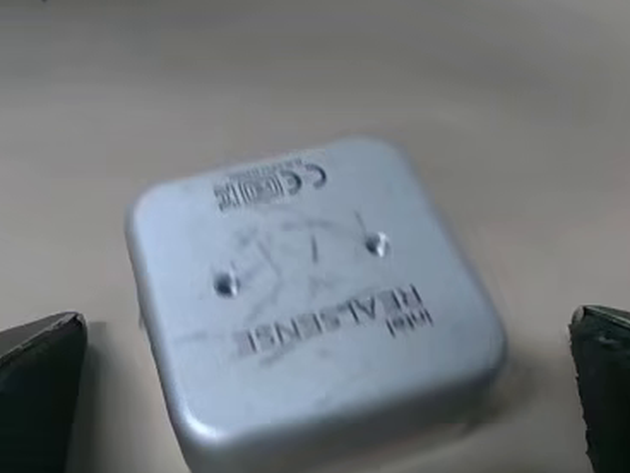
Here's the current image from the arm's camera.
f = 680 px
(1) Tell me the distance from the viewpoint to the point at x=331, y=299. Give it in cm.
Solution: 7.9 cm, roughly.
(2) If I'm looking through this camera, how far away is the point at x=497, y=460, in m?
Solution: 0.087 m from the camera.
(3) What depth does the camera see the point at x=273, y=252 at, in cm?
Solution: Close to 8.3 cm.
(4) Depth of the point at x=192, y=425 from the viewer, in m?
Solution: Approximately 0.069 m.
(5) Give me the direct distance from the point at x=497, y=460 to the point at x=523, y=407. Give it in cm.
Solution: Straight line: 0.9 cm.
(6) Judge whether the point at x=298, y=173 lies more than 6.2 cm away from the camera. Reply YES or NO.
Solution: YES
